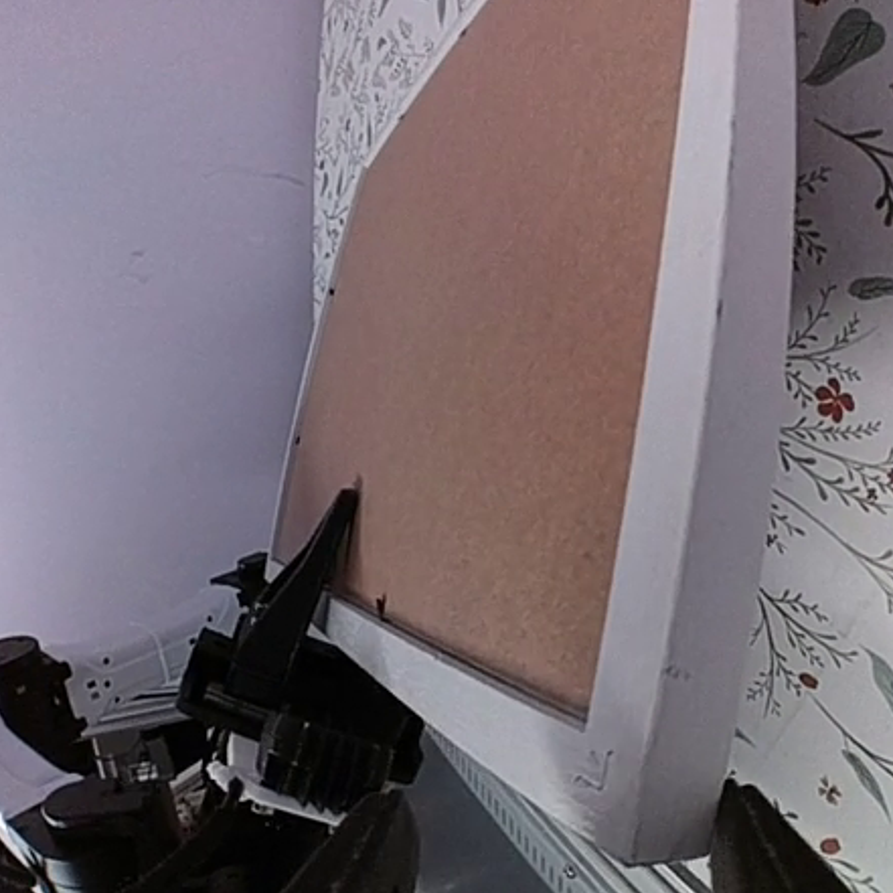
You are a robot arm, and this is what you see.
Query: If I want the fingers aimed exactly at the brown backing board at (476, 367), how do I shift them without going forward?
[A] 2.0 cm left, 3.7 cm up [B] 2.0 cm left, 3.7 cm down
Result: [A] 2.0 cm left, 3.7 cm up
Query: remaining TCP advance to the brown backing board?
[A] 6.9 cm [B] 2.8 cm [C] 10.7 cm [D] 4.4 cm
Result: [C] 10.7 cm
